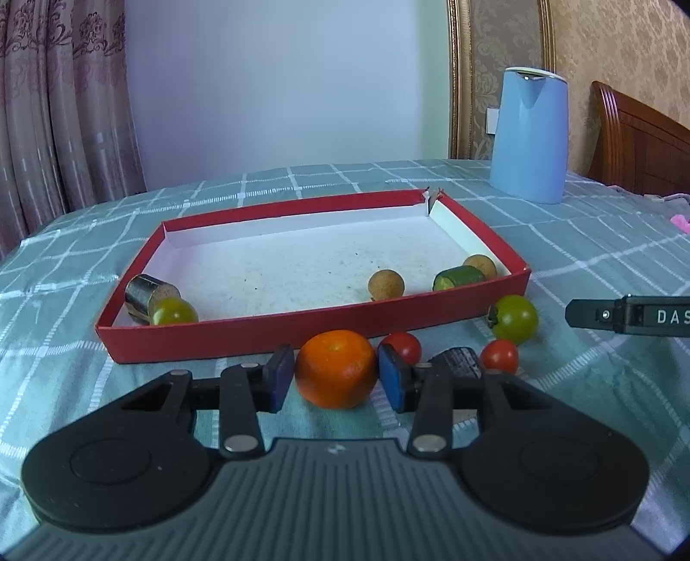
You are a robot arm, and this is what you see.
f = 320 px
In camera coordinates, the green tomato at pixel (515,318) has a depth of eighteen centimetres.
Along the camera's viewing axis, the red tray at pixel (302,330) is eighteen centimetres out.
Comparing the orange at pixel (337,369) with the spot at (454,182), the object at greater depth is the spot at (454,182).
The camera depth at the dark cylinder at pixel (145,296) is twenty centimetres.
Between the spot at (181,412) and the spot at (73,308), the one that lies farther from the camera is the spot at (73,308).
The depth of the spot at (500,323) is eighteen centimetres.
The 3D distance between the dark cylinder at pixel (145,296) and the green tomato at pixel (515,318) comes to twenty-five centimetres.
